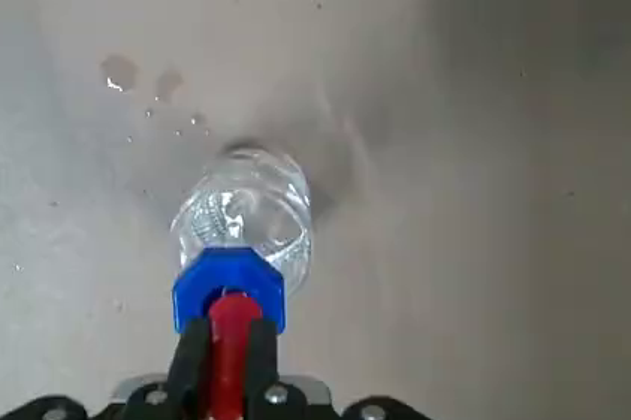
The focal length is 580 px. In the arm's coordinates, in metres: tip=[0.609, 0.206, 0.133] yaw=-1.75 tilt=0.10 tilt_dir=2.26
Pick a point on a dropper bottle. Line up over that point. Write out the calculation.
Dropper bottle: pixel (242, 212)
Going straight down, the gripper lands at: (264, 207)
Gap right in the image ≈ -0.003 m
Gap up in the image ≈ 0.019 m
Image right, in the arm's axes = (cos(yaw), sin(yaw)) = (cos(-1.75), sin(-1.75)) = (-0.178, -0.984)
Image up, in the arm's axes = (-sin(yaw), cos(yaw)) = (0.984, -0.178)
Move = gap right × image right + gap up × image up = -0.003 × (-0.178, -0.984) + 0.019 × (0.984, -0.178) = (0.019, 0.000) m
Target = tip + move = (0.609, 0.206) + (0.019, 0.000) = (0.628, 0.206) m
Length of the move = √(0.019² + 0.000²) = 0.019 m
Lined up before moving (within 0.02 m)? 0.019 < 0.02, so yes
